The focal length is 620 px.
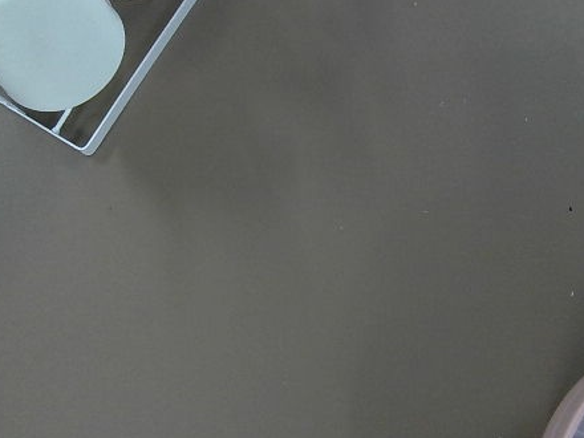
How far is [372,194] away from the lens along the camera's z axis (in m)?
0.407

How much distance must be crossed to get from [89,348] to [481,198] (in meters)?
0.270

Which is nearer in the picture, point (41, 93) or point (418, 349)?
point (41, 93)

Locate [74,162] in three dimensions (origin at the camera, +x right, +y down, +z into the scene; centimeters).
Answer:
(-14.7, -3.8, 41.1)

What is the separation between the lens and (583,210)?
0.405 metres

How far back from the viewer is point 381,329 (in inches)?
15.48

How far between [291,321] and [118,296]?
0.113 m

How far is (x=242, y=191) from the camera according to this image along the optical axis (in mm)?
408

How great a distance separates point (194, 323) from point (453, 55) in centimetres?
24.8

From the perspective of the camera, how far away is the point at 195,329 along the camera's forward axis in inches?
15.48

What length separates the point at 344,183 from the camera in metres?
0.408

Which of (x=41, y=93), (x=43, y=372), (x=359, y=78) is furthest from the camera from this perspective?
(x=359, y=78)

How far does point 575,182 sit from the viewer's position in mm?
408

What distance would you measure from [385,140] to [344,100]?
0.127ft

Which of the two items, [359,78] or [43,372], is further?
[359,78]

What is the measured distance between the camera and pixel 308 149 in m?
0.412

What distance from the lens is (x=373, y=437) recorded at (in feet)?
1.257

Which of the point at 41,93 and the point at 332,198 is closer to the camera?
the point at 41,93

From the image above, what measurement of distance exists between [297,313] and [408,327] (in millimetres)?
70

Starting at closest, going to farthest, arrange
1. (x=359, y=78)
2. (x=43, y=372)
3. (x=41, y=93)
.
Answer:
(x=41, y=93)
(x=43, y=372)
(x=359, y=78)

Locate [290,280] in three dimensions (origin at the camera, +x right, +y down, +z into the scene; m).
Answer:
(-0.001, 0.040, 0.398)

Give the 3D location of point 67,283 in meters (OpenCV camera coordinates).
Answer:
(-0.147, 0.042, 0.398)

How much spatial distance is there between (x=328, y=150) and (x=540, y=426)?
21.5cm
